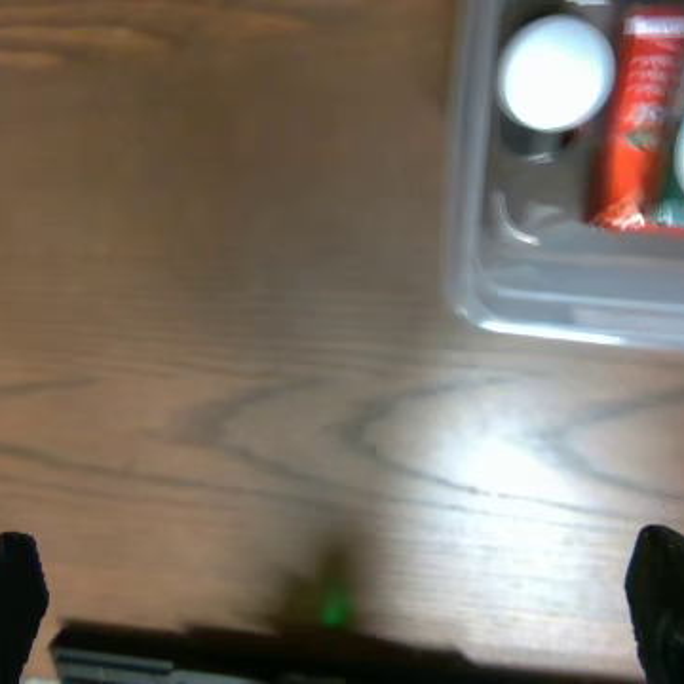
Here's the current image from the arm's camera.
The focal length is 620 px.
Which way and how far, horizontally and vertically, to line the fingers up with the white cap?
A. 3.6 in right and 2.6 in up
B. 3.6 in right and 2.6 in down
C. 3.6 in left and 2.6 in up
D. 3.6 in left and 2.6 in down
A
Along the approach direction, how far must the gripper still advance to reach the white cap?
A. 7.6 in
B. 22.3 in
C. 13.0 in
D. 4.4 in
A
